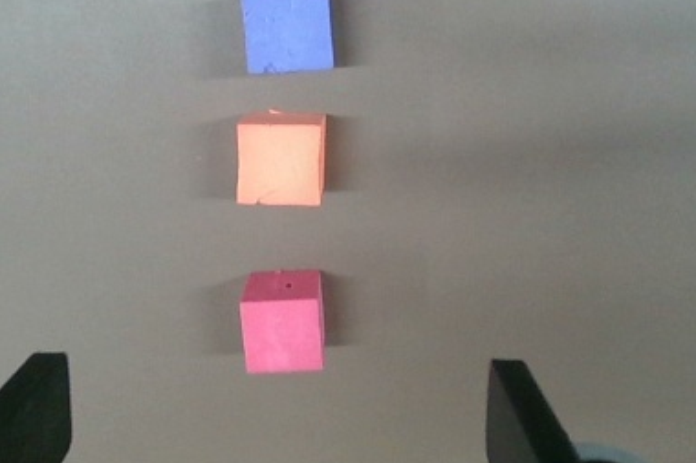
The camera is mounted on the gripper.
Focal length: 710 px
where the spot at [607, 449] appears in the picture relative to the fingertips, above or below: below
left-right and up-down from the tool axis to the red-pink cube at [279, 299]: left: 2.5 cm, down: 9.8 cm
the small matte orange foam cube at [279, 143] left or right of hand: left
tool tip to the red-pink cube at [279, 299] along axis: 37.1 cm
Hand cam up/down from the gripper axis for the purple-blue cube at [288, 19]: up
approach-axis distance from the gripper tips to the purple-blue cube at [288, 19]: 34.9 cm
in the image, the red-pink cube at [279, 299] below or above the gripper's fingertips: above
